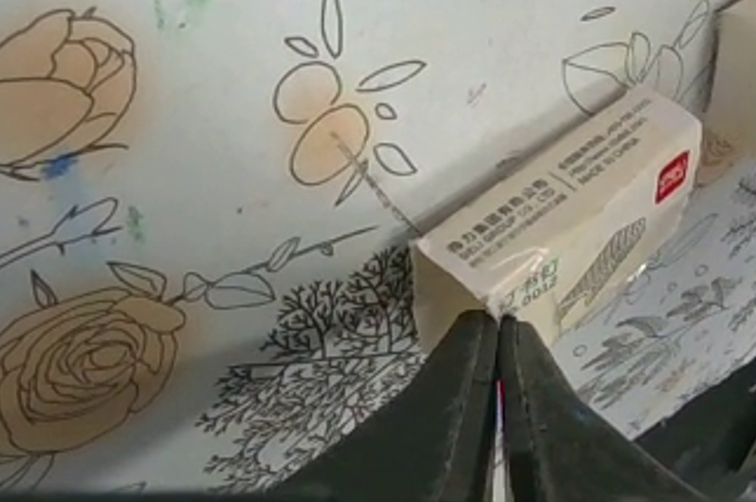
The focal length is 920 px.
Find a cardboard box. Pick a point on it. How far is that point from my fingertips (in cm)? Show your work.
Where the fingertips would meet: at (496, 335), depth ≈ 14.9 cm
Cardboard box: at (559, 216), depth ≈ 14.7 cm
Ahead = object depth - fingertip depth = 14.7 - 14.9 = -0.2 cm
Right of the fingertips ≈ 1.0 cm
Down from the fingertips ≈ -1.9 cm
Total distance = √(ahead² + right² + down²) = √((-0.2)² + 1.0² + (-1.9)²) = 2.2 cm
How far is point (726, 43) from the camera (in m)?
0.181
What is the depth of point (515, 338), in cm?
12.7
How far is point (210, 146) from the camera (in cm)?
11.0
